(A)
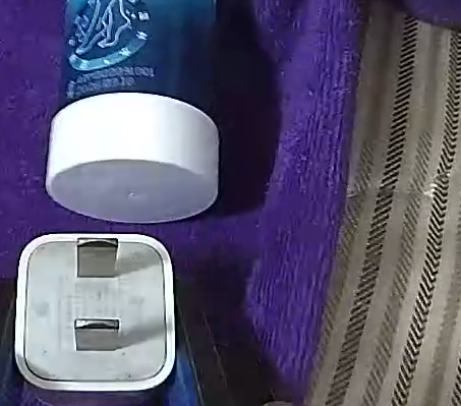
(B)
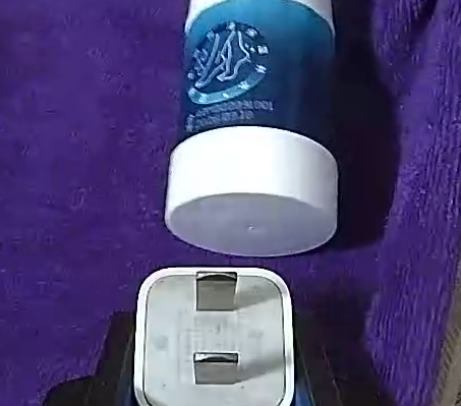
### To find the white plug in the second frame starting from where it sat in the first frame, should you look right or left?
Right.

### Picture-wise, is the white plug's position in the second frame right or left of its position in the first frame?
Right.

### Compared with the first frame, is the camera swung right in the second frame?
No.

